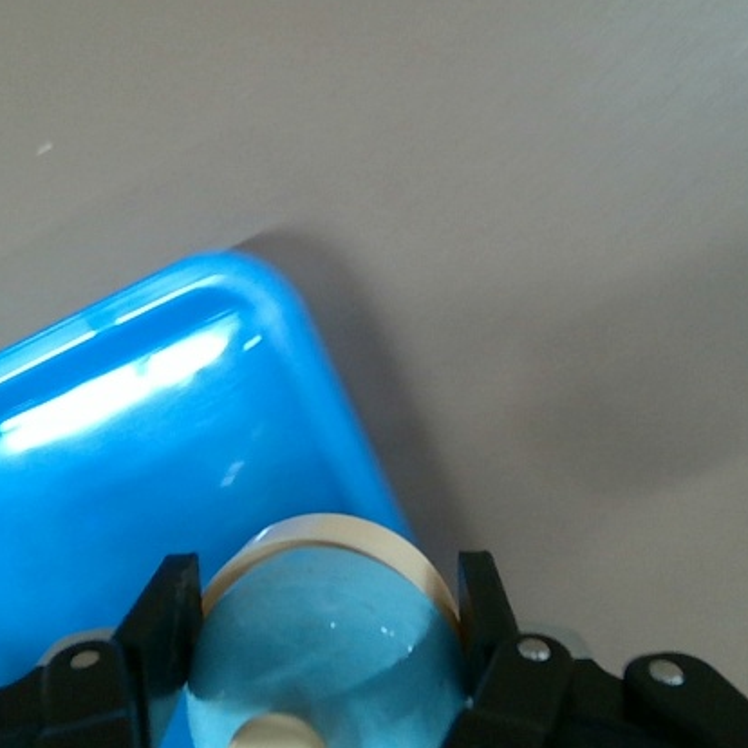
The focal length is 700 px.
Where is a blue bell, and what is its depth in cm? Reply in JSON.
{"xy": [315, 651], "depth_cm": 12.1}
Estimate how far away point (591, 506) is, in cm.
27.9
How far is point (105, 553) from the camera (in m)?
0.327
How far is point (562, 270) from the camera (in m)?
0.266
